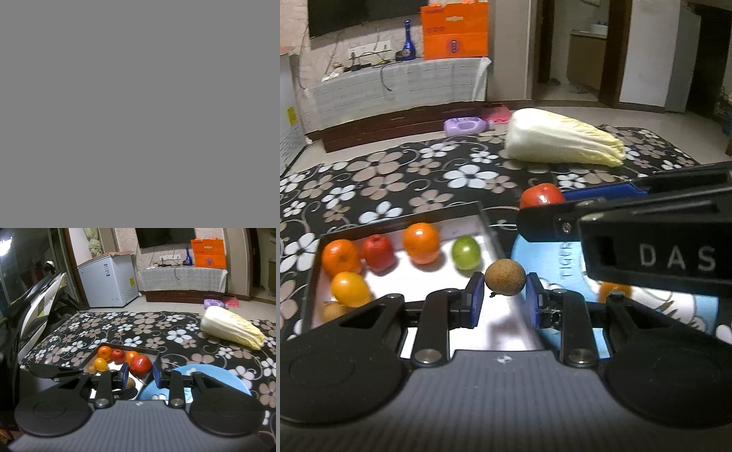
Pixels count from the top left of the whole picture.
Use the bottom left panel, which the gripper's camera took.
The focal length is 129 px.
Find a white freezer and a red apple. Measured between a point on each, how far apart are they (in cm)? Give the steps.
White freezer: at (110, 285), depth ≈ 181.5 cm
Red apple: at (140, 366), depth ≈ 13.7 cm
Difference across the image ≈ 89.8 cm
Depth difference = 181.5 - 13.7 = 167.8 cm
Total distance = √(difference across the image² + depth difference²) = √(89.8² + 167.8²) = 190.3 cm
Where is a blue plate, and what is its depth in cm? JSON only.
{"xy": [229, 379], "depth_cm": 18.7}
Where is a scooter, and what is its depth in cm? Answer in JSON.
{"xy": [39, 309], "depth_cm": 88.7}
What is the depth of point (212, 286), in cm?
136.6
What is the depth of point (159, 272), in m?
1.594
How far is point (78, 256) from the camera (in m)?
1.851
